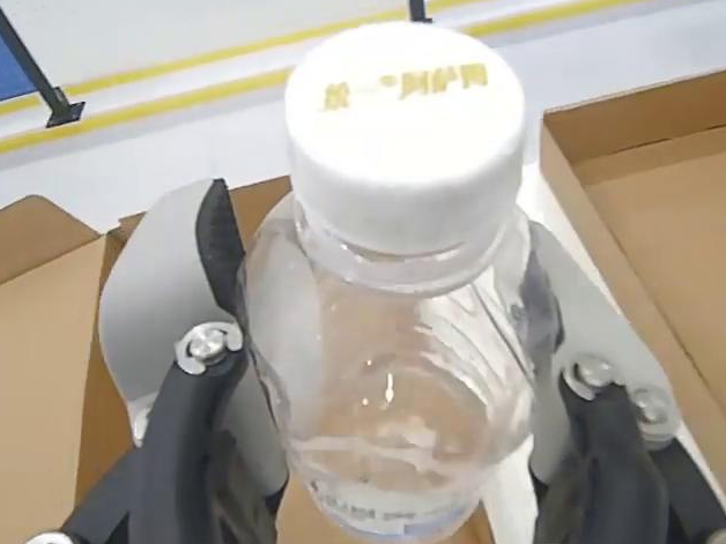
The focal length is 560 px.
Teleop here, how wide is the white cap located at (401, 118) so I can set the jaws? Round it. 0.03 m or so.
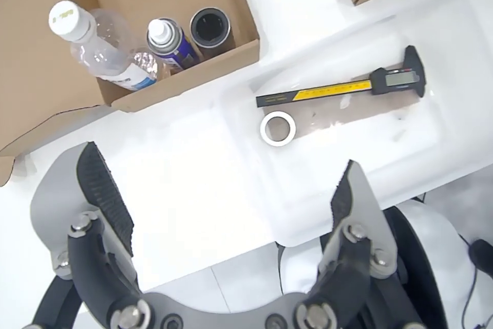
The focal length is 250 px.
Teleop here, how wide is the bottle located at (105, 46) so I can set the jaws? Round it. 0.06 m or so.
